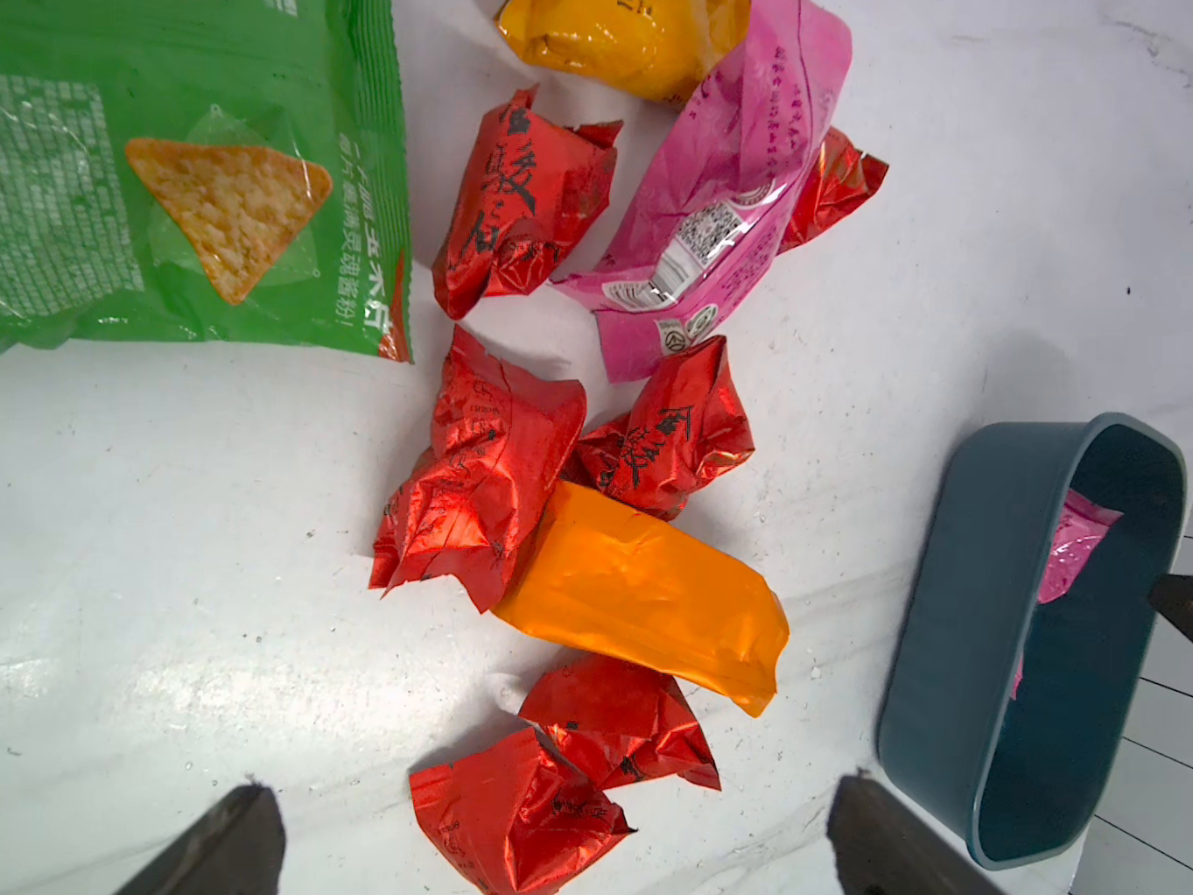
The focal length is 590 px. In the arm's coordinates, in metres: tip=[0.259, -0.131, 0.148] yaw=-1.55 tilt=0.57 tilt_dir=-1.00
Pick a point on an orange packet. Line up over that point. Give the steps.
Orange packet: pixel (622, 590)
Going straight down, the gripper lands at: (350, 558)
Gap right in the picture ≈ 0.088 m
Gap up in the picture ≈ -0.013 m
Picture right, in the arm's axes = (cos(yaw), sin(yaw)) = (cos(-1.55), sin(-1.55)) = (0.021, -1.000)
Picture up, in the arm's axes = (-sin(yaw), cos(yaw)) = (1.000, 0.021)
Move = gap right × picture right + gap up × picture up = 0.088 × (0.021, -1.000) + (-0.013) × (1.000, 0.021) = (-0.011, -0.088) m
New position = tip + move = (0.259, -0.131) + (-0.011, -0.088) = (0.248, -0.219) m
Length of the move = √((-0.011)² + (-0.088)²) = 0.089 m
Lined up already (within 0.02 m)? 0.089 ≥ 0.02, so no
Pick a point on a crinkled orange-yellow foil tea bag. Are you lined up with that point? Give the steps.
Crinkled orange-yellow foil tea bag: pixel (628, 14)
Going straight down, the gripper lands at: (350, 558)
Gap right in the picture ≈ 0.088 m
Gap up in the picture ≈ 0.165 m
Picture right, in the arm's axes = (cos(yaw), sin(yaw)) = (cos(-1.55), sin(-1.55)) = (0.021, -1.000)
Picture up, in the arm's axes = (-sin(yaw), cos(yaw)) = (1.000, 0.021)
Move = gap right × picture right + gap up × picture up = 0.088 × (0.021, -1.000) + 0.165 × (1.000, 0.021) = (0.167, -0.085) m
New position = tip + move = (0.259, -0.131) + (0.167, -0.085) = (0.426, -0.216) m
Length of the move = √(0.167² + (-0.085)²) = 0.187 m
Lined up (within 0.02 m)? 0.187 ≥ 0.02, so no
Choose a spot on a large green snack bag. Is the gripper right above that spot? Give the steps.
Large green snack bag: pixel (102, 130)
Going straight down, the gripper lands at: (350, 558)
Gap right in the picture ≈ -0.054 m
Gap up in the picture ≈ 0.111 m
Picture right, in the arm's axes = (cos(yaw), sin(yaw)) = (cos(-1.55), sin(-1.55)) = (0.021, -1.000)
Picture up, in the arm's axes = (-sin(yaw), cos(yaw)) = (1.000, 0.021)
Move = gap right × picture right + gap up × picture up = -0.054 × (0.021, -1.000) + 0.111 × (1.000, 0.021) = (0.110, 0.056) m
New position = tip + move = (0.259, -0.131) + (0.110, 0.056) = (0.369, -0.075) m
Length of the move = √(0.110² + 0.056²) = 0.123 m
Lined up (within 0.02 m)? 0.123 ≥ 0.02, so no
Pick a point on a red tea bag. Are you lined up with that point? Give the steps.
Red tea bag: pixel (511, 809)
Going straight down, the gripper lands at: (350, 558)
Gap right in the picture ≈ 0.045 m
Gap up in the picture ≈ -0.086 m
Picture right, in the arm's axes = (cos(yaw), sin(yaw)) = (cos(-1.55), sin(-1.55)) = (0.021, -1.000)
Picture up, in the arm's axes = (-sin(yaw), cos(yaw)) = (1.000, 0.021)
Move = gap right × picture right + gap up × picture up = 0.045 × (0.021, -1.000) + (-0.086) × (1.000, 0.021) = (-0.085, -0.047) m
New position = tip + move = (0.259, -0.131) + (-0.085, -0.047) = (0.174, -0.178) m
Length of the move = √((-0.085)² + (-0.047)²) = 0.097 m
Lined up (within 0.02 m)? 0.097 ≥ 0.02, so no
